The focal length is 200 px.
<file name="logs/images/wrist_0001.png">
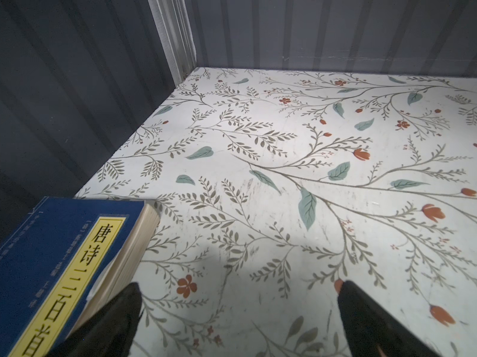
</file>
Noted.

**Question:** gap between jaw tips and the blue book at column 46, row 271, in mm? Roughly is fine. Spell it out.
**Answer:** one hundred fifty-four millimetres

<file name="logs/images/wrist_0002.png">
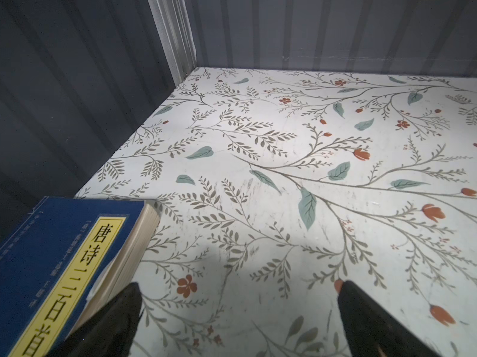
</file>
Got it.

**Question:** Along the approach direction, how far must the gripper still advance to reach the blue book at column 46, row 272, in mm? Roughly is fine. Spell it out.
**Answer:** forty-four millimetres

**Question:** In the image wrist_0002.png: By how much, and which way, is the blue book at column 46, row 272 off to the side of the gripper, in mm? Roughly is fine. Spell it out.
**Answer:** left by one hundred forty-two millimetres

